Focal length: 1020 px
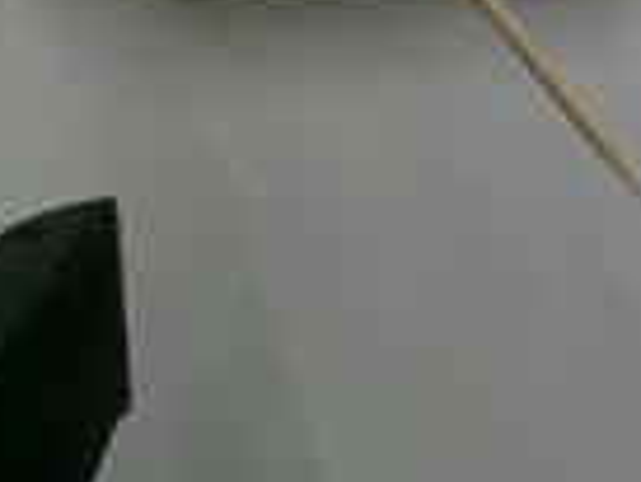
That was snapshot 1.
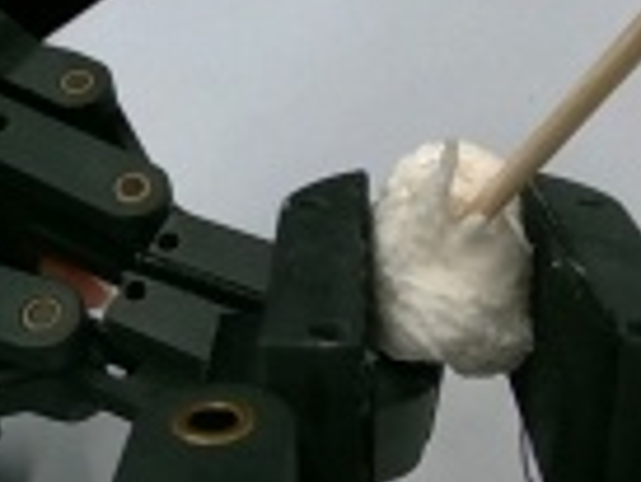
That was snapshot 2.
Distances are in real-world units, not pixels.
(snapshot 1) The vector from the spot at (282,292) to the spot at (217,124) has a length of 3 cm.
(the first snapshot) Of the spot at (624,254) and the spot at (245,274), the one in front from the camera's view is the spot at (245,274).
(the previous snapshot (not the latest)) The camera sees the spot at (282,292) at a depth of 16 cm.
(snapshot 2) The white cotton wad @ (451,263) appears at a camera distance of 9 cm.
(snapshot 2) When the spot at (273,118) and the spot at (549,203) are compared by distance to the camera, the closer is the spot at (549,203).
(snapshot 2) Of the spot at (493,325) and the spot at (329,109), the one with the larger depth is the spot at (329,109).
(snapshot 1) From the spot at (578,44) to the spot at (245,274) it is 9 cm.
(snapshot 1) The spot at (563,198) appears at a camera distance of 19 cm.
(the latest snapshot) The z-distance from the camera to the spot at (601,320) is 8 cm.
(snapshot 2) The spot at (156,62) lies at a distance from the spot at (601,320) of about 34 cm.
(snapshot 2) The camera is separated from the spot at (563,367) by 8 cm.
